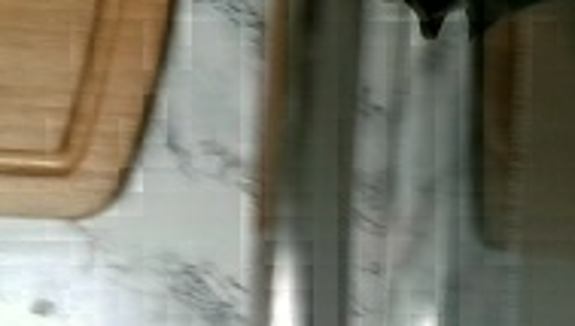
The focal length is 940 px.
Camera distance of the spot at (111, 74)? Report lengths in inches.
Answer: approx. 13.5 inches
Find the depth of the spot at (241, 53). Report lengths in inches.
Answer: approx. 14.6 inches
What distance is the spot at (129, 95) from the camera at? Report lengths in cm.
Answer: approx. 34.3 centimeters
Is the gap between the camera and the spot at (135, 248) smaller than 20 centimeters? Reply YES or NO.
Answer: NO
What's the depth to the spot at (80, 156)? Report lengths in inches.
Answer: approx. 13.4 inches
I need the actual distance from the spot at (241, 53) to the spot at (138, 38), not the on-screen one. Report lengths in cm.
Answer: approx. 4.4 centimeters
